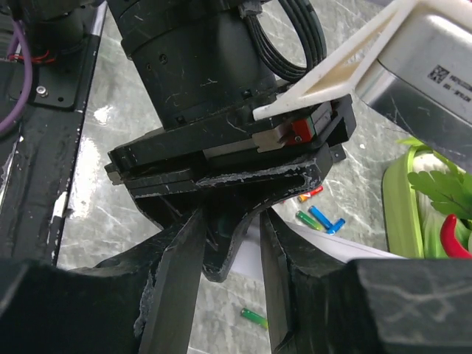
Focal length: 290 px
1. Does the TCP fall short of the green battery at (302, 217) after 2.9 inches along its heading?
yes
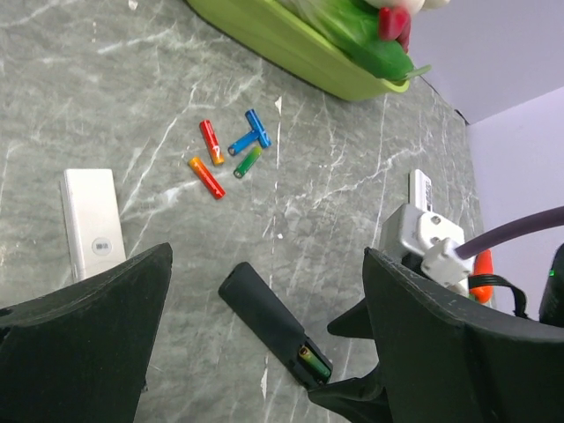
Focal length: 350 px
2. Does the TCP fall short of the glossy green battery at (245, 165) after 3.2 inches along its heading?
yes
